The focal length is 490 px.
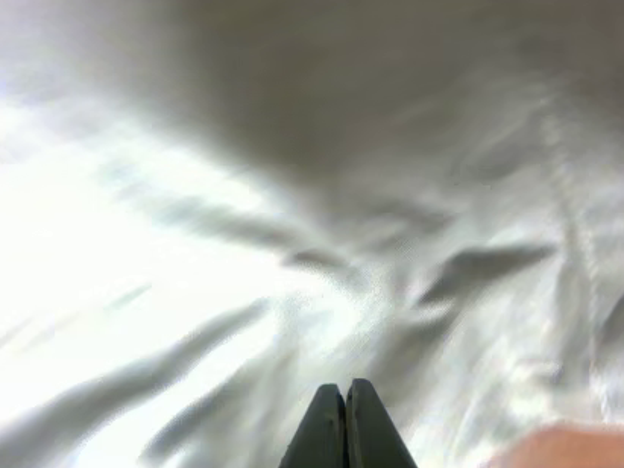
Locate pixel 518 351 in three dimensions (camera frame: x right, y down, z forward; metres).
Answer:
(0.055, 0.031, 0.128)

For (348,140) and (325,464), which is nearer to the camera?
(325,464)

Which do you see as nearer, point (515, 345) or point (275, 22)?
point (275, 22)

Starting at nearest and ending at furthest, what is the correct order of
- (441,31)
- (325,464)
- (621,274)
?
(325,464)
(441,31)
(621,274)

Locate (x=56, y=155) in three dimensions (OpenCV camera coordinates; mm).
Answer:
(-54, -17, 108)

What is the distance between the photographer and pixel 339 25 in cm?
9.1

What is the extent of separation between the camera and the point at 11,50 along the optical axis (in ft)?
0.319

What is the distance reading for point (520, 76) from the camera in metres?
0.092

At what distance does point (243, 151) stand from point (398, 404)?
86 millimetres

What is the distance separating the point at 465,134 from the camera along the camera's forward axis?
99 millimetres

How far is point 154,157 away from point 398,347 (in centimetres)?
7.6

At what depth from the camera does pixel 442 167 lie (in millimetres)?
103

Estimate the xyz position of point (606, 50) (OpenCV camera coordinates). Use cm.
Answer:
(5.5, -3.4, 8.9)

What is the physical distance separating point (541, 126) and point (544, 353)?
6.3 cm

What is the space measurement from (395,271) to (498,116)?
42 millimetres

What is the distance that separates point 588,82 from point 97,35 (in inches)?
3.69

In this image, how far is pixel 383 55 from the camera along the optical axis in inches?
3.65

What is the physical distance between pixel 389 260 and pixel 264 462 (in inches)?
3.33

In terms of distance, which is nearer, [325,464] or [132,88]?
[325,464]

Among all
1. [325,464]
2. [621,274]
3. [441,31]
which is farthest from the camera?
[621,274]

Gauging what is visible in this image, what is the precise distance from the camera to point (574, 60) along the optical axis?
9.0 centimetres

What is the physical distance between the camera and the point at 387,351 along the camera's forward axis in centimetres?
13.0

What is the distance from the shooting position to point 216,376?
0.456 feet
